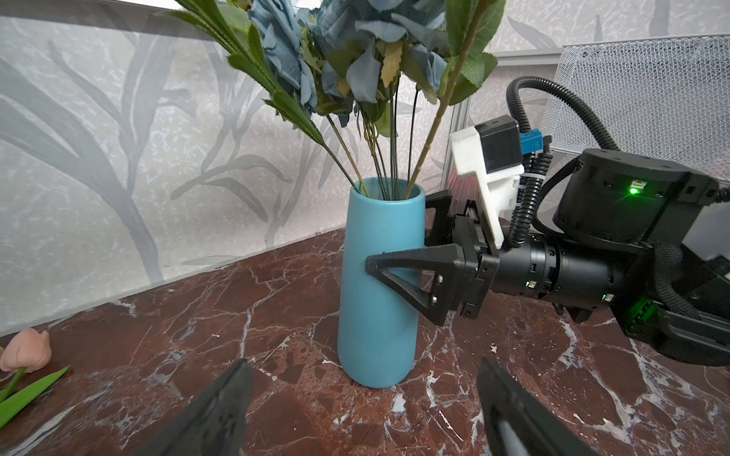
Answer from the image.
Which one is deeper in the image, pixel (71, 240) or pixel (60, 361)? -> pixel (71, 240)
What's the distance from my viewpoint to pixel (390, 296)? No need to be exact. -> about 10 inches
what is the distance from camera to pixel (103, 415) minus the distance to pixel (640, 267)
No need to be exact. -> about 3 inches
